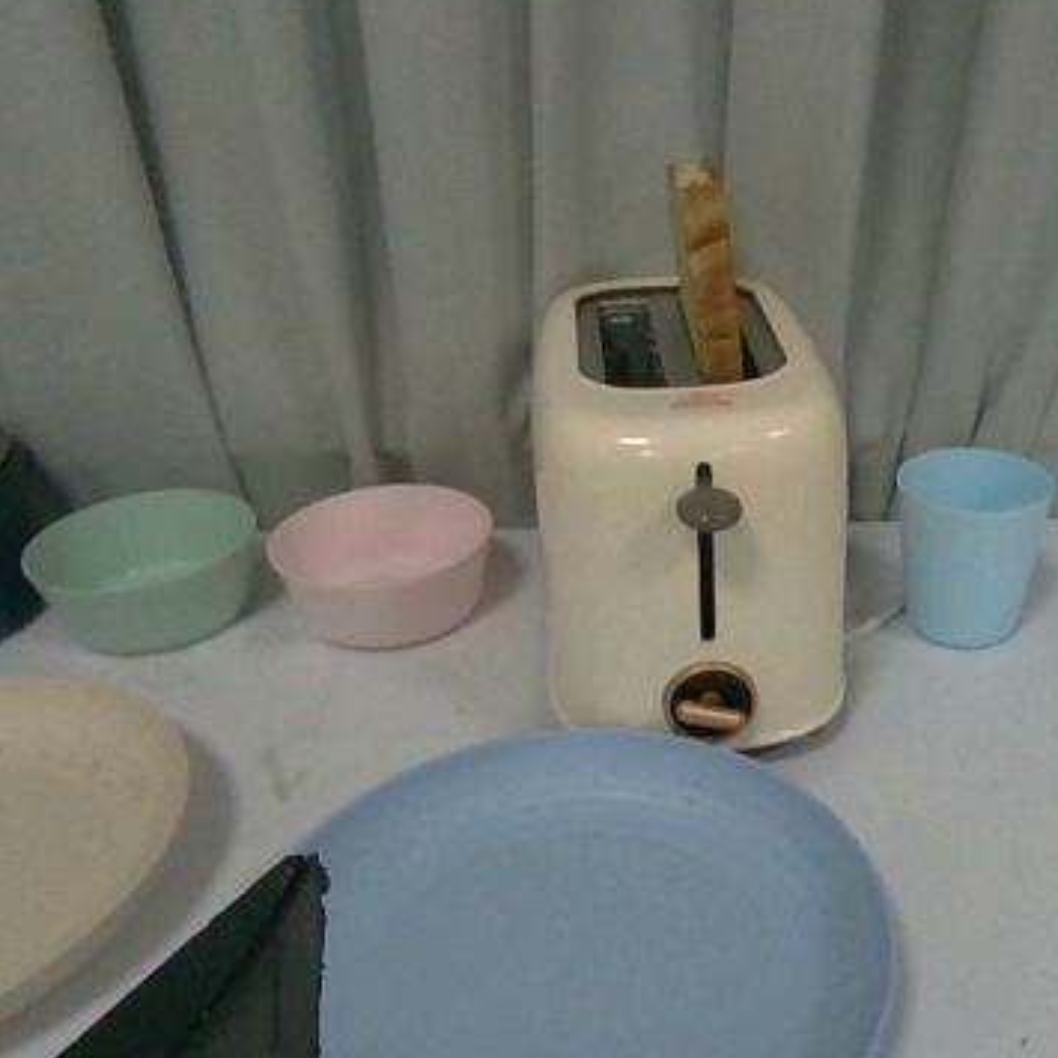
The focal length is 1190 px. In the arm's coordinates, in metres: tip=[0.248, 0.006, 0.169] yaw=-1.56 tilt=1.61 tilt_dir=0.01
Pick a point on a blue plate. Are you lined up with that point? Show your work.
Blue plate: pixel (609, 990)
Where the gripper would land if lowered vertically: below the picture
Error right in the picture ≈ -0.035 m
Error up in the picture ≈ 0.222 m
Picture right, in the arm's axes = (cos(yaw), sin(yaw)) = (cos(-1.56), sin(-1.56)) = (0.011, -1.000)
Picture up, in the arm's axes = (-sin(yaw), cos(yaw)) = (1.000, 0.011)
Move = error right * picture right + error up * picture up = -0.035 * (0.011, -1.000) + 0.222 * (1.000, 0.011) = (0.222, 0.037) m
Target = tip + move = (0.248, 0.006) + (0.222, 0.037) = (0.470, 0.043) m
Length of the move = sqrt(0.222^2 + 0.037^2) = 0.225 m
Lined up (within 0.02 m)? 0.225 >= 0.02, so no
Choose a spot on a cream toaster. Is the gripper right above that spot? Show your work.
Cream toaster: pixel (695, 499)
Where the gripper would land if lowered vertically: below the picture
Error right in the picture ≈ 0.001 m
Error up in the picture ≈ 0.333 m
Picture right, in the arm's axes = (cos(yaw), sin(yaw)) = (cos(-1.56), sin(-1.56)) = (0.011, -1.000)
Picture up, in the arm's axes = (-sin(yaw), cos(yaw)) = (1.000, 0.011)
Move = error right * picture right + error up * picture up = 0.001 * (0.011, -1.000) + 0.333 * (1.000, 0.011) = (0.333, 0.003) m
Target = tip + move = (0.248, 0.006) + (0.333, 0.003) = (0.581, 0.009) m
Length of the move = sqrt(0.333^2 + 0.003^2) = 0.333 m
Lined up (within 0.02 m)? 0.333 >= 0.02, so no
